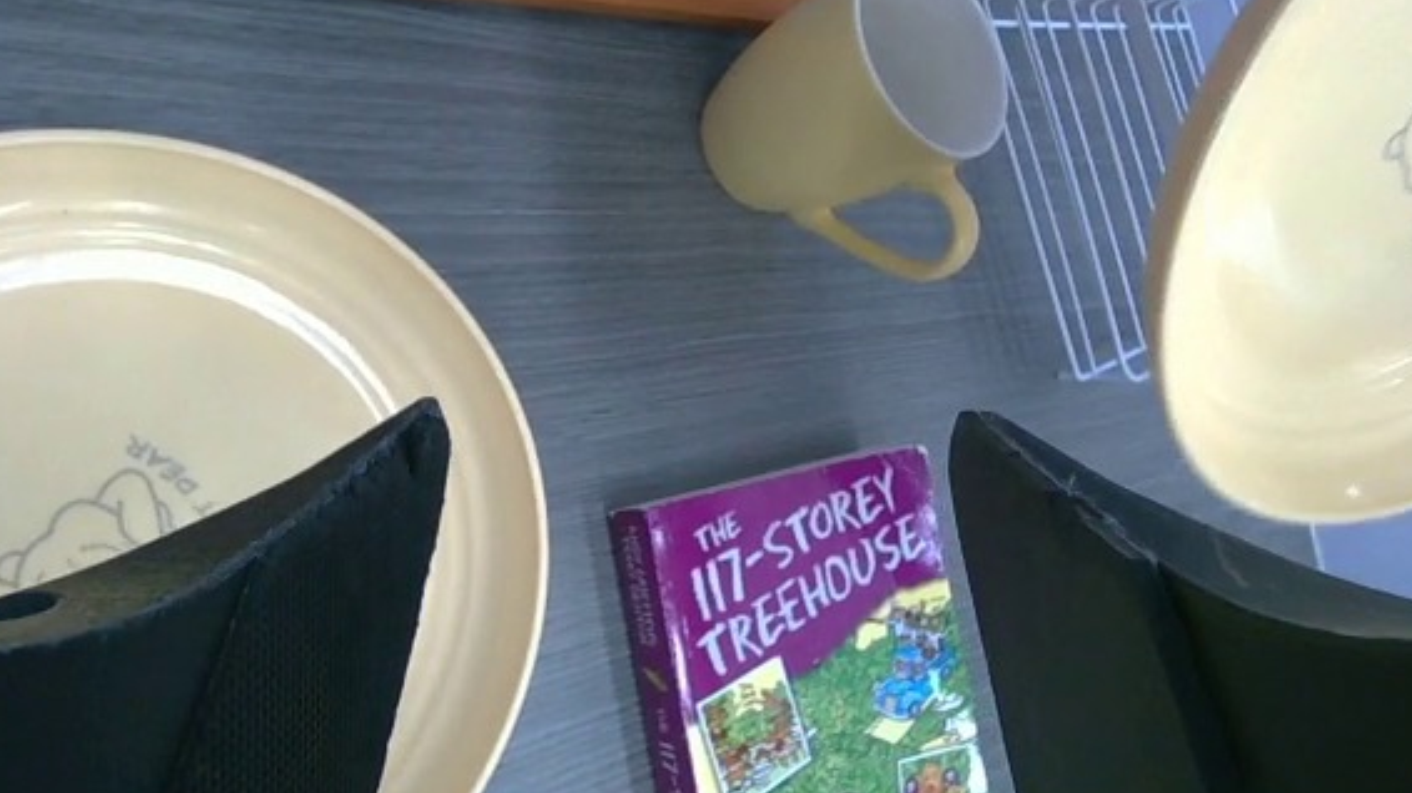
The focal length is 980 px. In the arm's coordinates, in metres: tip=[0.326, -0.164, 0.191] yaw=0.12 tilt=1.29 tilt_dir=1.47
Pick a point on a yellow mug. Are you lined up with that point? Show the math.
Yellow mug: at (871, 88)
Going straight down, the gripper lands at: (339, 530)
Error right in the picture: about 0.121 m
Error up in the picture: about 0.140 m
Picture right, in the arm's axes = (cos(yaw), sin(yaw)) = (cos(0.12), sin(0.12)) = (0.993, 0.120)
Picture up, in the arm's axes = (-sin(yaw), cos(yaw)) = (-0.120, 0.993)
Move = error right * picture right + error up * picture up = 0.121 * (0.993, 0.120) + 0.140 * (-0.120, 0.993) = (0.103, 0.154) m
Goal = tip + move = (0.326, -0.164) + (0.103, 0.154) = (0.429, -0.010) m
Length of the move = sqrt(0.103^2 + 0.154^2) = 0.185 m
Lined up (within 0.02 m)? 0.185 >= 0.02, so no
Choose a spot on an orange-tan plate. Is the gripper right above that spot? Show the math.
Orange-tan plate: at (1338, 235)
Going straight down, the gripper lands at: (339, 530)
Error right in the picture: about 0.161 m
Error up in the picture: about 0.060 m
Picture right, in the arm's axes = (cos(yaw), sin(yaw)) = (cos(0.12), sin(0.12)) = (0.993, 0.120)
Picture up, in the arm's axes = (-sin(yaw), cos(yaw)) = (-0.120, 0.993)
Move = error right * picture right + error up * picture up = 0.161 * (0.993, 0.120) + 0.060 * (-0.120, 0.993) = (0.153, 0.079) m
Goal = tip + move = (0.326, -0.164) + (0.153, 0.079) = (0.479, -0.085) m
Length of the move = sqrt(0.153^2 + 0.079^2) = 0.172 m
Lined up (within 0.02 m)? 0.172 >= 0.02, so no
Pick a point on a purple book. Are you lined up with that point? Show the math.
Purple book: at (789, 604)
Going straight down, the gripper lands at: (339, 530)
Error right in the picture: about 0.152 m
Error up in the picture: about -0.017 m
Picture right, in the arm's axes = (cos(yaw), sin(yaw)) = (cos(0.12), sin(0.12)) = (0.993, 0.120)
Picture up, in the arm's axes = (-sin(yaw), cos(yaw)) = (-0.120, 0.993)
Move = error right * picture right + error up * picture up = 0.152 * (0.993, 0.120) + (-0.017) * (-0.120, 0.993) = (0.153, 0.001) m
Goal = tip + move = (0.326, -0.164) + (0.153, 0.001) = (0.479, -0.163) m
Length of the move = sqrt(0.153^2 + 0.001^2) = 0.153 m
Lined up (within 0.02 m)? 0.153 >= 0.02, so no
